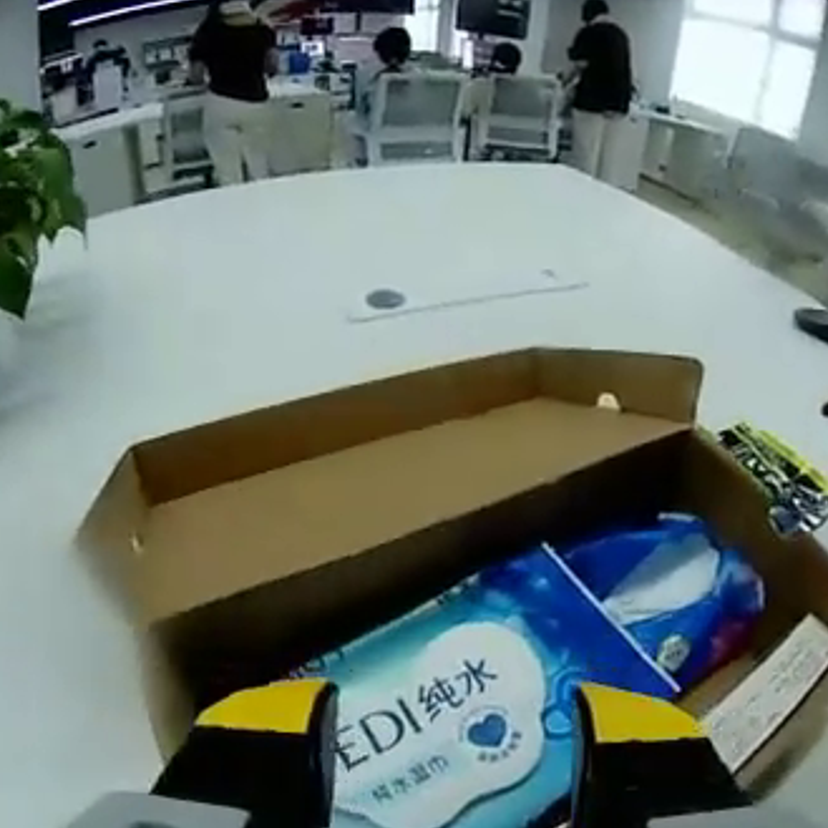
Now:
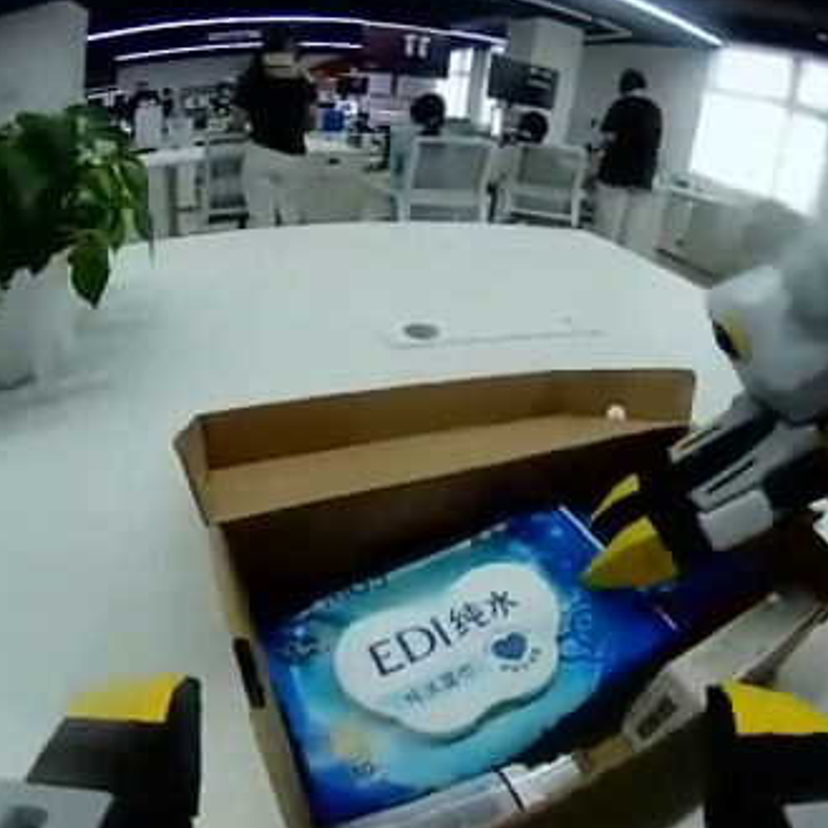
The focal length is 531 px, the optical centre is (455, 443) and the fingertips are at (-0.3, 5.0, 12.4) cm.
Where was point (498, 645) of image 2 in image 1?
[474, 730]
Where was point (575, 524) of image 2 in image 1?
[561, 568]
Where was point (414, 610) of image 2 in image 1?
[377, 689]
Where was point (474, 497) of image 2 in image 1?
[438, 551]
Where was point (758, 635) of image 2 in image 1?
[771, 698]
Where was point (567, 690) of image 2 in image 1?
[554, 773]
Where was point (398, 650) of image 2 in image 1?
[363, 738]
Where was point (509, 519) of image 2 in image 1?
[484, 569]
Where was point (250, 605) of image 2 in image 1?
[187, 701]
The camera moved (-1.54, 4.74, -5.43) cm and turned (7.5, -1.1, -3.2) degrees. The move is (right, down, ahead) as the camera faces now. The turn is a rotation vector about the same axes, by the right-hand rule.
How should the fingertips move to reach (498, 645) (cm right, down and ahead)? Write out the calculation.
Match in image 1: (474, 730)
Lens distortion: too large to triangulate
Depth: about 23.0 cm
Right of the camera: about 2.0 cm
Down from the camera: about 9.2 cm
Offset = (right, down, depth) - fingertips = (2.0, 9.2, 23.0) - (-0.3, 5.0, 12.4) = (2.3, 4.2, 10.6) cm
Between the fingers? no
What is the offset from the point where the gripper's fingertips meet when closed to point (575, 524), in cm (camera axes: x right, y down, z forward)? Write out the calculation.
Match in image 1: (561, 568)
Lens distortion: small
Corrected for the turn = (561, 568) rotated by (-7.5, 1.1, 3.2) degrees = (567, 651)
Shift in y = 651 - 524 = 127 px
Pixels from centre = 651 - 443 = 208 px
Depth = (focal length * move down - pixels from centre * move ahead) / shift = (531 * 4.74 - 208 * (-5.43)) / 127 = (2516.94 - (-1129.44)) / 127 = 3646.38 / 127 = 28.7 cm
Right of the camera: about 6.6 cm
Down from the camera: about 4.5 cm
Offset = (right, down, depth) - fingertips = (6.6, 4.5, 28.7) - (-0.3, 5.0, 12.4) = (6.9, -0.5, 16.3) cm
Between the fingers? no
